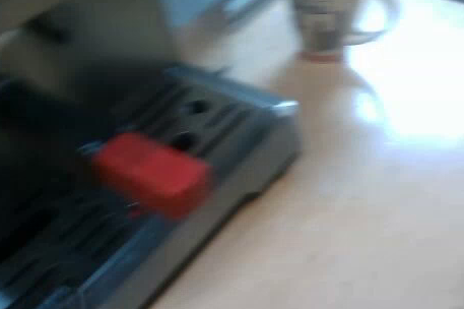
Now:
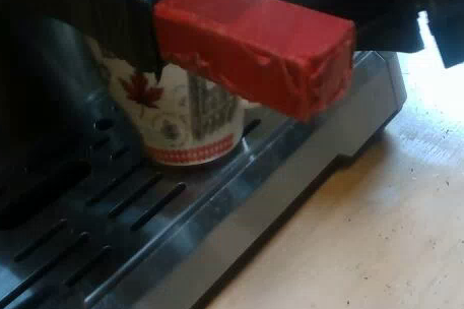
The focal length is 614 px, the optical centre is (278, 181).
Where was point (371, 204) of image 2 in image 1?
[271, 229]
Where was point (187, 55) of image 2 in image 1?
[117, 178]
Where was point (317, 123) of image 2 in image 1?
[228, 171]
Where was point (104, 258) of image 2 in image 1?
[69, 280]
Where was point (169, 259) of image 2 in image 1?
[116, 280]
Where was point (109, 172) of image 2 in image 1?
[71, 214]
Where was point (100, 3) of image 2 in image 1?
[66, 146]
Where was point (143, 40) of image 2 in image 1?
[92, 168]
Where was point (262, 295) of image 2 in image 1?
[188, 300]
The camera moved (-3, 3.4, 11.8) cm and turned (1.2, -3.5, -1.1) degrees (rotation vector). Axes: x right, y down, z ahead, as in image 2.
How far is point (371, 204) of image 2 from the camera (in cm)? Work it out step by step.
Match in image 1: (271, 229)
Lens distortion: small
Without the rotation = (271, 229) rotated by (-1.2, 3.5, 1.1) degrees = (308, 242)
Parallax in x = 308 − 371 = -63 px
Pixels from centre = 308 − 278 = 30 px
Depth = (focal length × move right − pixels from centre × move ahead) ÷ parallax = (614 × (-3) − 30 × 11.8) ÷ (-63) = (-1842 − 354) ÷ (-63) = -2196 ÷ (-63) = 34.9 cm
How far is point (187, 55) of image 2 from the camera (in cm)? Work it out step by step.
Match in image 1: (117, 178)
Lens distortion: small
Without the rotation = (117, 178) rotated by (-1.2, 3.5, 1.1) degrees = (156, 188)
Parallax in y = 188 − 55 = 133 px
Pixels from centre = 188 − 181 = 7 px
Depth = (focal length × move down − pixels from centre × move ahead) ÷ parallax = (614 × 3.4 − 7 × 11.8) ÷ 133 = (2087.6 − 82.6) ÷ 133 = 2005 ÷ 133 = 15.1 cm
